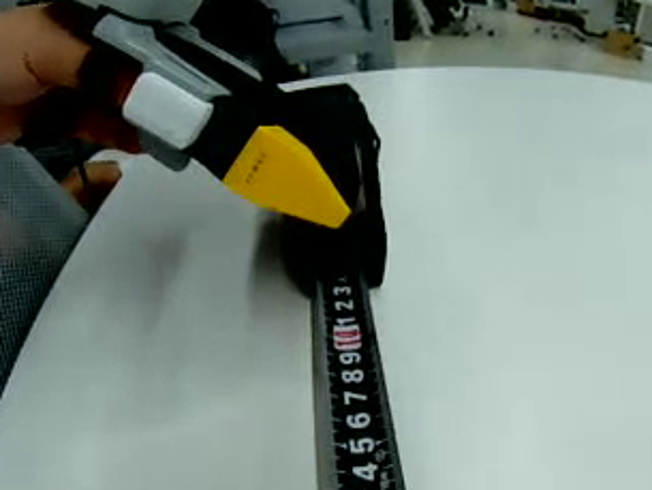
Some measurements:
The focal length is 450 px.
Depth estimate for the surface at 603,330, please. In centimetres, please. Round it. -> 18 cm.
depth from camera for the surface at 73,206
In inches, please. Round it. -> 14 in.
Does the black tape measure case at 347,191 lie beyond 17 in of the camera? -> No.
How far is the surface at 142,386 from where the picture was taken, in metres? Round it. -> 0.19 m.
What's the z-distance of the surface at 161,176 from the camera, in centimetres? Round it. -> 39 cm.
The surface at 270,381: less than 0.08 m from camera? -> No.
